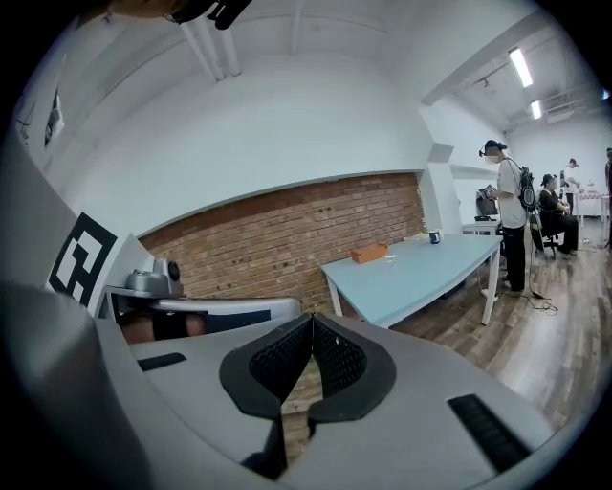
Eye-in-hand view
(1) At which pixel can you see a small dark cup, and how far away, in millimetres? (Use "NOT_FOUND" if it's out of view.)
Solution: <435, 237>, 883 millimeters
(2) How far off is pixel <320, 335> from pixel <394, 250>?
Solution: 1178 millimeters
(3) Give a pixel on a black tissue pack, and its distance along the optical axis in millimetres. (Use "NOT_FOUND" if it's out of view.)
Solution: NOT_FOUND
